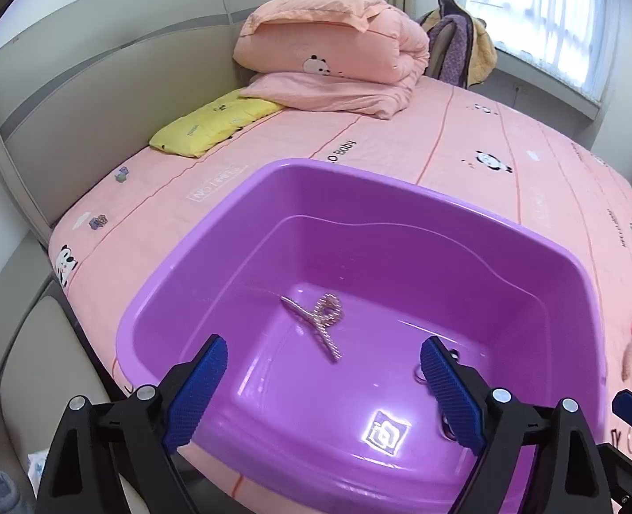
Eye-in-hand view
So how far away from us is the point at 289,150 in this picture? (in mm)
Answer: 646 mm.
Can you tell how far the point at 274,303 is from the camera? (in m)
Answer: 0.347 m.
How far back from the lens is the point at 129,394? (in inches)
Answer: 11.1 in.
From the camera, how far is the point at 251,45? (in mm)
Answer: 725 mm.
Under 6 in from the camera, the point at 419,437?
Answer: No.
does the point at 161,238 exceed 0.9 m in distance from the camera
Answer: No.
